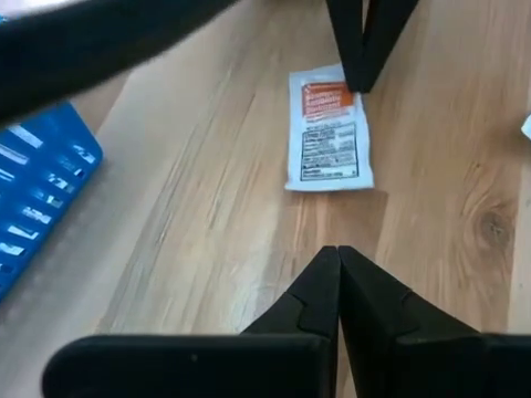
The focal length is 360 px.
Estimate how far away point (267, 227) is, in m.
0.131
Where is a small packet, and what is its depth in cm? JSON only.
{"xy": [330, 144], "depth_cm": 14.1}
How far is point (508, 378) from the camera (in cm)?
3.6
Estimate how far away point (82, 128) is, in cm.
13.4
